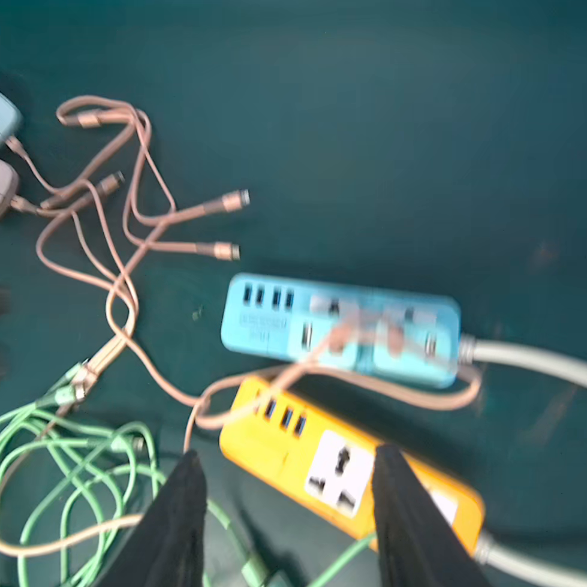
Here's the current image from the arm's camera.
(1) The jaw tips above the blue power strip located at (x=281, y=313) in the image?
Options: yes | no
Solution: no
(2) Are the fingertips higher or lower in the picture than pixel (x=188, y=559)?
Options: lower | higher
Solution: higher
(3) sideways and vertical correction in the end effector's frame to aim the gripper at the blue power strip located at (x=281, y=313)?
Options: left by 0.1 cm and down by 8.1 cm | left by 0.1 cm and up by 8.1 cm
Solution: left by 0.1 cm and down by 8.1 cm
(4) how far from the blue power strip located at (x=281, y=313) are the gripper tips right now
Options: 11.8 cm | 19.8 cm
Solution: 19.8 cm
